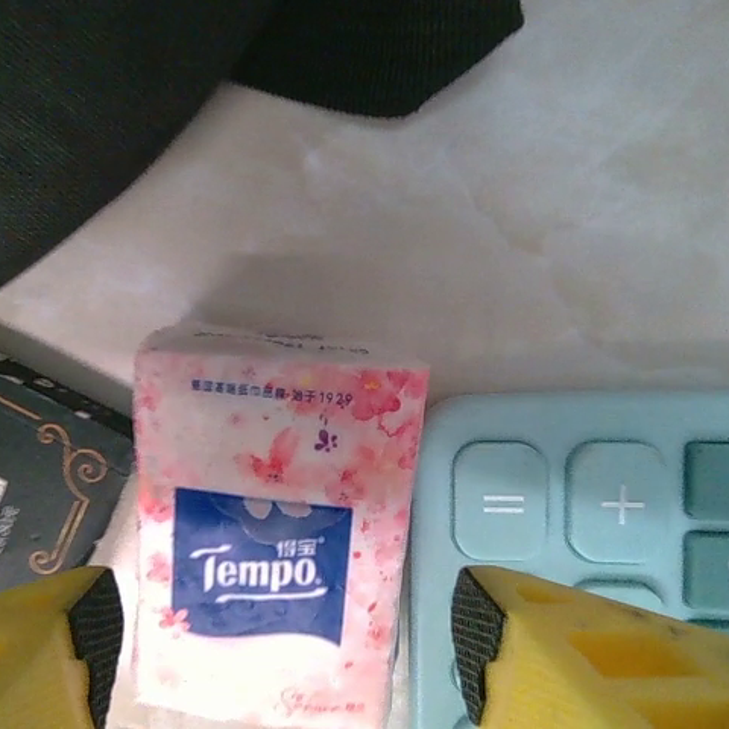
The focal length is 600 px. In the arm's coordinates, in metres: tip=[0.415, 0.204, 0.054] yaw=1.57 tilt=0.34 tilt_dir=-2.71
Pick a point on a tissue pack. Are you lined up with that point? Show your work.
Tissue pack: at (277, 549)
Spot straight below the gripper: (299, 554)
Offset right in the picture ≈ -0.004 m
Offset up in the picture ≈ 0.001 m
Picture right, in the arm's axes = (cos(yaw), sin(yaw)) = (cos(1.57), sin(1.57)) = (0.001, 1.000)
Picture up, in the arm's axes = (-sin(yaw), cos(yaw)) = (-1.000, 0.001)
Move = offset right · picture right + offset up · picture up = -0.004 · (0.001, 1.000) + 0.001 · (-1.000, 0.001) = (-0.001, -0.004) m
New position = tip + move = (0.415, 0.204) + (-0.001, -0.004) = (0.414, 0.200) m
Length of the move = √((-0.001)² + (-0.004)²) = 0.004 m
Lined up (within 0.02 m)? 0.004 < 0.02, so yes
